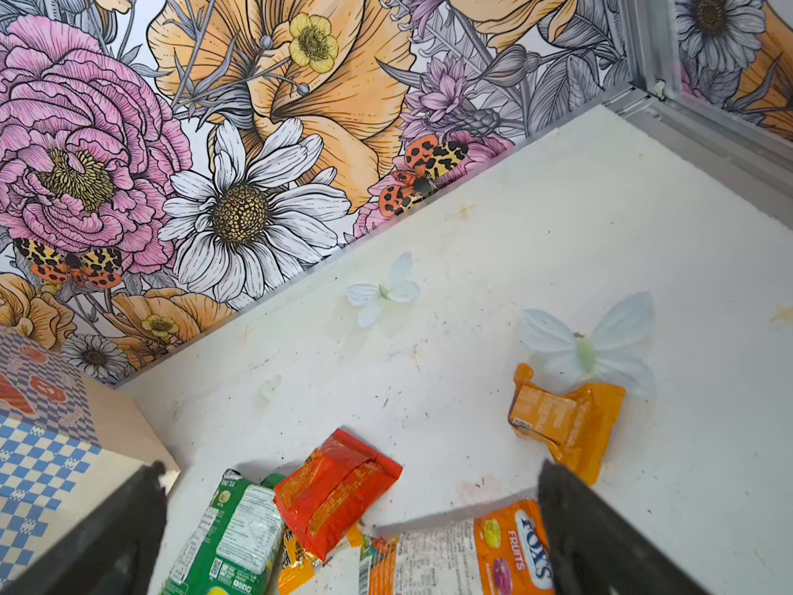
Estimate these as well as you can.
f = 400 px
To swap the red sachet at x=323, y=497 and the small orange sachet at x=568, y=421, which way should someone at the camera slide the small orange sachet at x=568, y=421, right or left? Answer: left
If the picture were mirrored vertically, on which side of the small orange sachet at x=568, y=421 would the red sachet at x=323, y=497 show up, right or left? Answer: left
